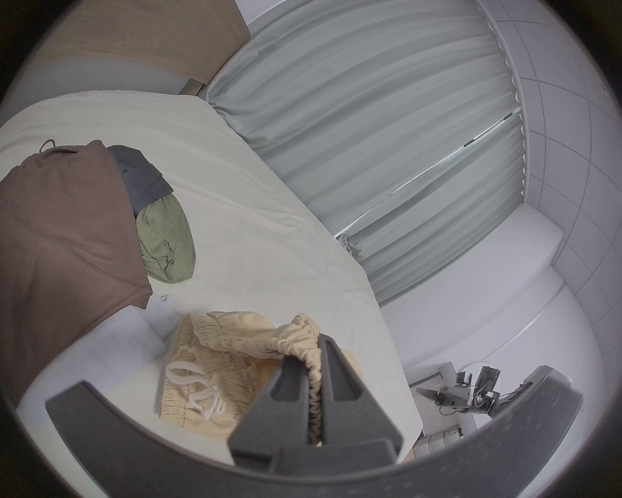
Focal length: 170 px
Find the depth of the point at x=160, y=312. In cm, please. Round it. Just the number. Answer: 16
For this image, determine the depth of the point at x=385, y=366. In cm, please. Round it. Just the number. Answer: 68
Is it more than 200 cm from the camera to the point at x=296, y=163? Yes or no? Answer: No
How far does the point at x=193, y=251 lie from the point of view of this shot? In cm, please. Round it. Just the number. Answer: 24
What's the length of the vector from the point at x=200, y=272 to the point at x=359, y=117? In cm, please. Round it. Just the number. Answer: 118
